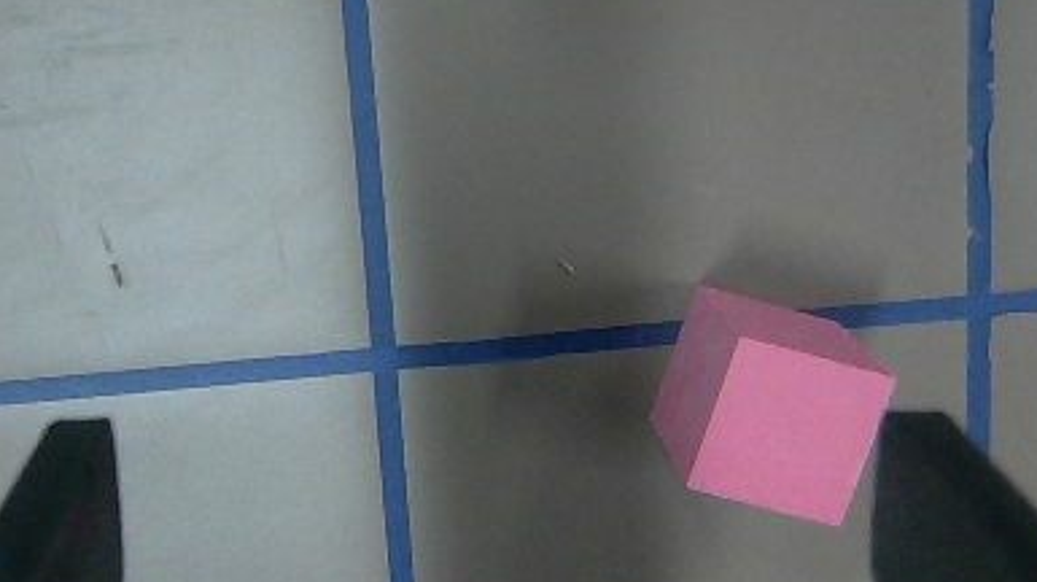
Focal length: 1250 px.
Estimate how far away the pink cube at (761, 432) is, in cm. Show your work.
Physical size ≈ 7.6 cm
Edges: (739, 500), (802, 314)
Size in pixels = √((802 - 739)² + (500 - 314)²) = 196 px
Distance from the camera = focal length × physical size / size in pixels = 1250 × 7.6 / 196 = 48.5 cm
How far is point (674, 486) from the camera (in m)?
0.510
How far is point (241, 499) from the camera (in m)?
0.510
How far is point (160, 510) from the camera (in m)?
0.510
